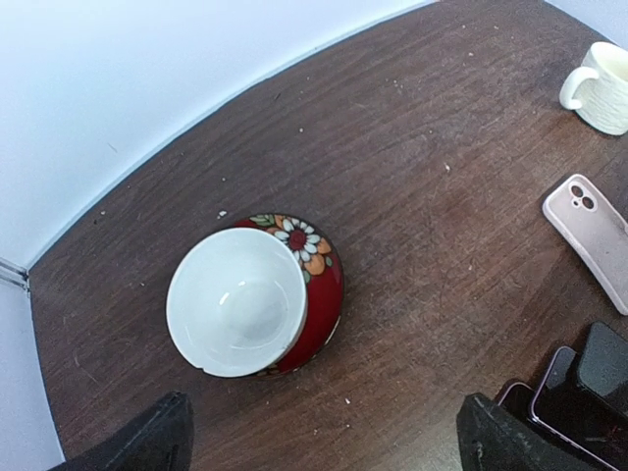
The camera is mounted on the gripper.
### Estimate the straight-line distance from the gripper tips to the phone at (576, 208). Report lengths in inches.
The gap from the gripper tips to the phone at (576, 208) is around 13.3 inches.

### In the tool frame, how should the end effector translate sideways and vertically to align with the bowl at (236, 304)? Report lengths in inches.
The alignment correction needed for the bowl at (236, 304) in the tool frame is 3.1 inches to the left and 3.1 inches down.

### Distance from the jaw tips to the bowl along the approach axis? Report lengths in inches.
Counting only the direction the gripper points, the bowl is ahead of the jaw tips by 6.8 inches.

